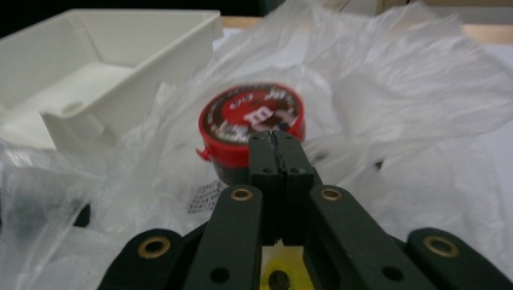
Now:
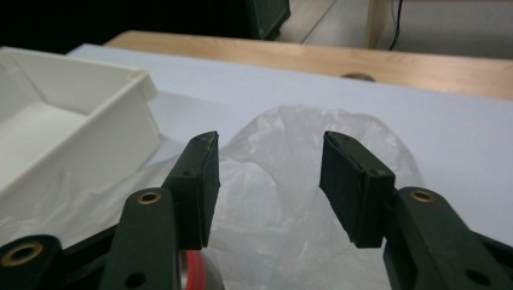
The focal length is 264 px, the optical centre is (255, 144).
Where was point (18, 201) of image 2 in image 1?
[129, 93]
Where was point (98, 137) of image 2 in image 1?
[181, 59]
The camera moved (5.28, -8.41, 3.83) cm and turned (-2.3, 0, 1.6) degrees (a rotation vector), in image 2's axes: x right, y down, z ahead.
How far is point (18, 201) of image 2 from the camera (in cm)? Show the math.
In image 1: (129, 93)
Lens distortion: small
Corrected for the turn = (129, 93) rotated by (2.3, 0, -1.6) degrees = (126, 85)
Disparity in y = 85 - 201 = -116 px
Pixels from centre = 85 - 144 = -59 px
Depth = (focal length × move down - pixels from centre × move ahead) / disparity = (264 × (-8.41) - (-59) × 3.83) / (-116) = (-2220.24 - (-225.97)) / (-116) = -1994.27 / (-116) = 17.2 cm
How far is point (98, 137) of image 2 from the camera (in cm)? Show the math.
In image 1: (181, 59)
Lens distortion: small
Corrected for the turn = (181, 59) rotated by (2.3, 0, -1.6) degrees = (177, 49)
Disparity in y = 49 - 137 = -88 px
Pixels from centre = 49 - 144 = -95 px
Depth = (focal length × move down - pixels from centre × move ahead) / disparity = (264 × (-8.41) - (-95) × 3.83) / (-88) = (-2220.24 - (-363.85)) / (-88) = -1856.39 / (-88) = 21.1 cm
